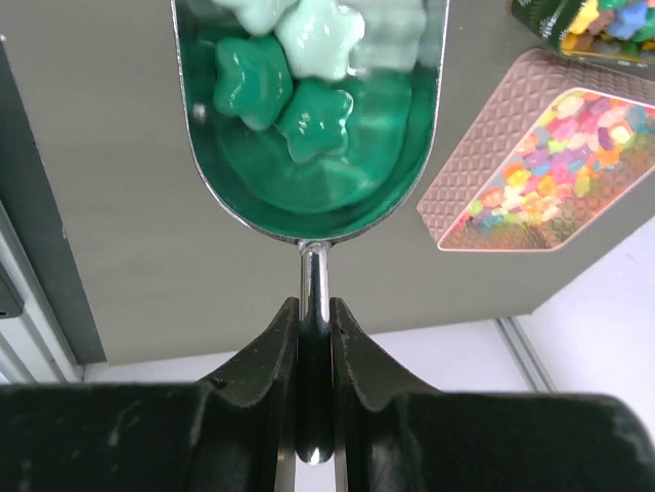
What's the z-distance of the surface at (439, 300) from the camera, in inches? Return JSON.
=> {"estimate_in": 23.4}
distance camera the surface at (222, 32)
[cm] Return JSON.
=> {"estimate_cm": 9.9}
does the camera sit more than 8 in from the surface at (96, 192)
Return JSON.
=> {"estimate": true}
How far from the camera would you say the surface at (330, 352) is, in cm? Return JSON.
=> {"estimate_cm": 10.6}
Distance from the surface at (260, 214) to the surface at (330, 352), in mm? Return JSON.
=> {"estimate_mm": 42}
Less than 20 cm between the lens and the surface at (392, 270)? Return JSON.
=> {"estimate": false}
